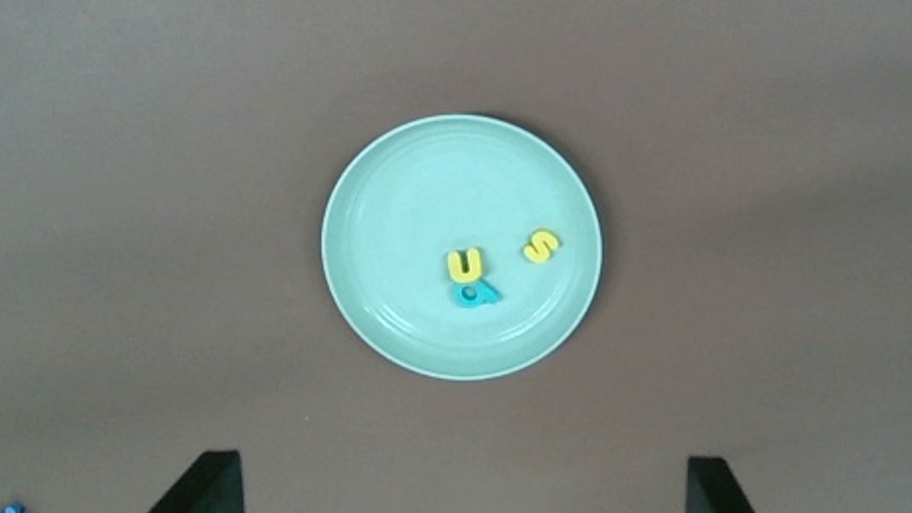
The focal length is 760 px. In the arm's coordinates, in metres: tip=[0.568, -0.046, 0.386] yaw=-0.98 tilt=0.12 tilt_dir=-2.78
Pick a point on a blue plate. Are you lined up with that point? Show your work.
Blue plate: pixel (449, 184)
Spot straight below the gripper: (514, 157)
Offset right in the picture ≈ -0.047 m
Offset up in the picture ≈ -0.020 m
Picture right, in the arm's axes = (cos(yaw), sin(yaw)) = (cos(-0.98), sin(-0.98)) = (0.557, -0.830)
Picture up, in the arm's axes = (-sin(yaw), cos(yaw)) = (0.830, 0.557)
Move = offset right × picture right + offset up × picture up = -0.047 × (0.557, -0.830) + (-0.020) × (0.830, 0.557) = (-0.043, 0.028) m
Goal = tip + move = (0.568, -0.046) + (-0.043, 0.028) = (0.525, -0.018) m
Distance to move = √((-0.043)² + 0.028²) = 0.051 m
Lined up (within 0.02 m)? 0.051 ≥ 0.02, so no
